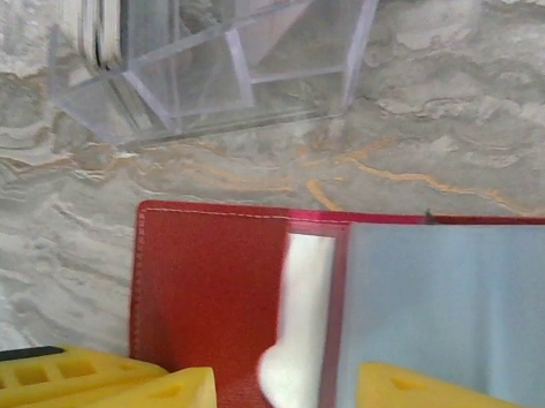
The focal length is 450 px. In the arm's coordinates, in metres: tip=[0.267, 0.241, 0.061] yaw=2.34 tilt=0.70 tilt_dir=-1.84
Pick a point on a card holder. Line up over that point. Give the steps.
Card holder: at (205, 286)
Going straight down, the gripper lands at: (339, 357)
Gap right in the image ≈ -0.047 m
Gap up in the image ≈ 0.020 m
Image right, in the arm's axes = (cos(yaw), sin(yaw)) = (cos(2.34), sin(2.34)) = (-0.696, 0.718)
Image up, in the arm's axes = (-sin(yaw), cos(yaw)) = (-0.718, -0.696)
Move = gap right * image right + gap up * image up = -0.047 * (-0.696, 0.718) + 0.020 * (-0.718, -0.696) = (0.018, -0.048) m
Goal = tip + move = (0.267, 0.241) + (0.018, -0.048) = (0.285, 0.193) m
Distance to move = sqrt(0.018^2 + (-0.048)^2) = 0.051 m
Lined up to begin with (within 0.02 m)? 0.051 >= 0.02, so no
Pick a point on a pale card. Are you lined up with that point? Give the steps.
Pale card: at (303, 320)
Going straight down, the gripper lands at: (339, 357)
Gap right in the image ≈ -0.012 m
Gap up in the image ≈ 0.010 m
Image right, in the arm's axes = (cos(yaw), sin(yaw)) = (cos(2.34), sin(2.34)) = (-0.696, 0.718)
Image up, in the arm's axes = (-sin(yaw), cos(yaw)) = (-0.718, -0.696)
Move = gap right * image right + gap up * image up = -0.012 * (-0.696, 0.718) + 0.010 * (-0.718, -0.696) = (0.001, -0.016) m
Goal = tip + move = (0.267, 0.241) + (0.001, -0.016) = (0.268, 0.225) m
Distance to move = sqrt(0.001^2 + (-0.016)^2) = 0.016 m
Lined up (within 0.02 m)? 0.016 < 0.02, so yes
